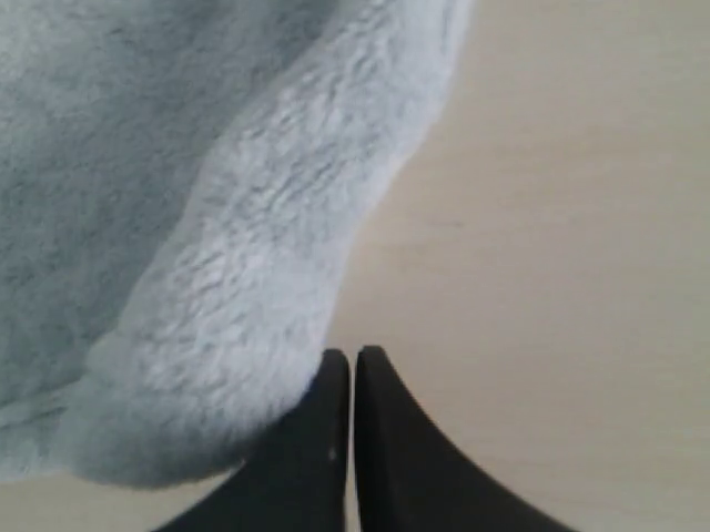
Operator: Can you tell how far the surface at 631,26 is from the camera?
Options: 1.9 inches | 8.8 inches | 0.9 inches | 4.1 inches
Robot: 4.1 inches
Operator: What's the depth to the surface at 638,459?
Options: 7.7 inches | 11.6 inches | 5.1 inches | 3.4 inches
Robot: 5.1 inches
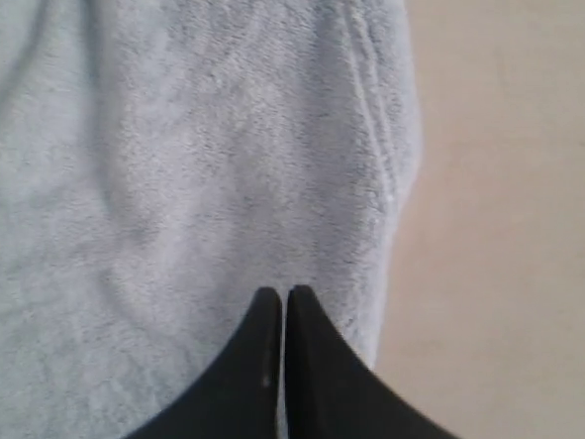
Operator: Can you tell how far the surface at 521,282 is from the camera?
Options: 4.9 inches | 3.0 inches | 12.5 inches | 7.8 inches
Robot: 7.8 inches
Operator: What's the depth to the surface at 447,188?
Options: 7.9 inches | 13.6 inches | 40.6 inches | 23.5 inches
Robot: 7.9 inches
